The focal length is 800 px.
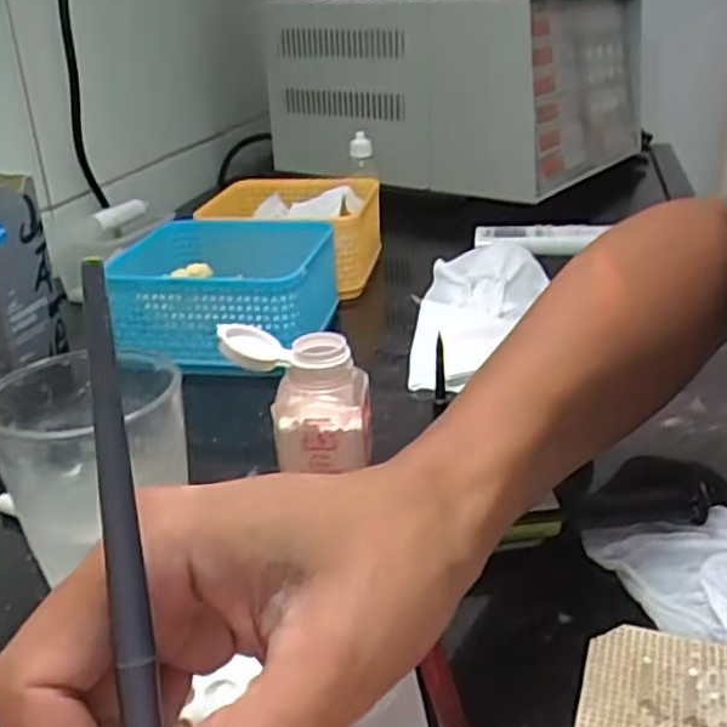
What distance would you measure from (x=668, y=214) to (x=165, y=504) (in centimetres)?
26.8

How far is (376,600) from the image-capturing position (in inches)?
7.03

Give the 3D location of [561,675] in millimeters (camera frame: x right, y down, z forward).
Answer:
(68, 107, 273)

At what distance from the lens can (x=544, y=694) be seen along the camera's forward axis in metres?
0.266

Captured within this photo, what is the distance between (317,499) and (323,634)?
3.8 cm

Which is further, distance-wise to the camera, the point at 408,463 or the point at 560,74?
the point at 560,74

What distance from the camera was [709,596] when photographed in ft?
0.973

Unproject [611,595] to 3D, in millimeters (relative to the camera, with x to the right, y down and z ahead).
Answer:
(97, 91, 310)

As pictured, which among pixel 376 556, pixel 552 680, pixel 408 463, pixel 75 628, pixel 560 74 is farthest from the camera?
pixel 560 74

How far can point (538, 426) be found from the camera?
0.828 ft

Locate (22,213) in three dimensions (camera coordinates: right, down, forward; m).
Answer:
(-0.211, -0.093, 0.498)

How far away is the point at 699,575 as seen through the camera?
312mm

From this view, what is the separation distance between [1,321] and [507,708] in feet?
1.273

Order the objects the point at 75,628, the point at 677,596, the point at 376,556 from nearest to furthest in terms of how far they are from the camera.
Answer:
the point at 75,628 < the point at 376,556 < the point at 677,596

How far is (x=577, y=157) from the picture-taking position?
2.951ft

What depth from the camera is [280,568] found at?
0.589ft

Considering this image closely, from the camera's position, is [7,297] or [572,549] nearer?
[572,549]

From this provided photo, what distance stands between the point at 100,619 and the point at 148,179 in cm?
84.5

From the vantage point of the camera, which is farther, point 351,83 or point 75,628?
point 351,83

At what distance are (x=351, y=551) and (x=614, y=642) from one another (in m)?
0.135

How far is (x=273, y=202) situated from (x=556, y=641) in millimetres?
504

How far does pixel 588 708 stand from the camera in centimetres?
24.8

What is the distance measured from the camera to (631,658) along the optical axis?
26.6 cm
